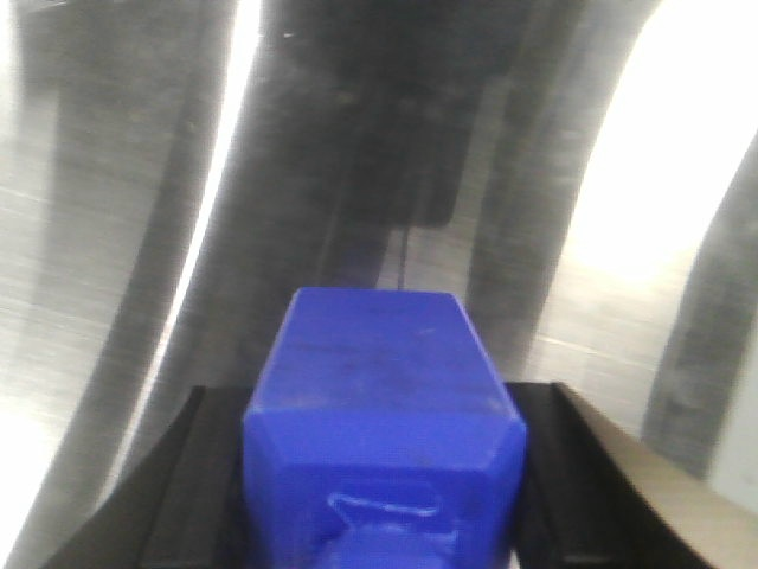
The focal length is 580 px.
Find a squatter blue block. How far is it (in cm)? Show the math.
Position in the image: (385, 429)
Edges: (244, 428), (525, 428)
Size in pixels = 525 - 244 = 281 px
Real size ~ 4.0 cm
Distance = focal length * real size / size in pixels = 580 * 4.0 / 281 = 8.3 cm
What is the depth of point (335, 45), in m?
0.225
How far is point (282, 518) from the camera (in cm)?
7.9
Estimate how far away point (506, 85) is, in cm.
22.6
